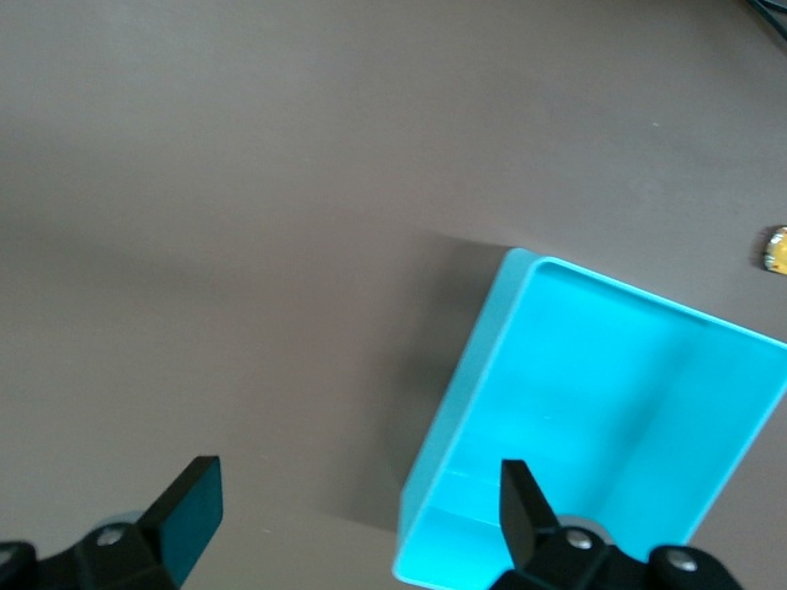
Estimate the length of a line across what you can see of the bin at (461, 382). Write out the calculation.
True size ≈ 25.2 cm
Edges: (440, 405), (711, 506)
Size in the image = sqrt((711 - 440)^2 + (506 - 405)^2) = 289 px
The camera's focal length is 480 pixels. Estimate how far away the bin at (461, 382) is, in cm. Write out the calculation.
Depth = focal length * true size / size in the image = 480 * 25.2 / 289 = 41.9 cm
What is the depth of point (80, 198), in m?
0.43
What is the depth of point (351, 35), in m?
0.40
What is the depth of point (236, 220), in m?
0.44
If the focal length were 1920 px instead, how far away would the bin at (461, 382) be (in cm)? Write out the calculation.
Depth = focal length * true size / size in the image = 1920 * 25.2 / 289 = 167.4 cm
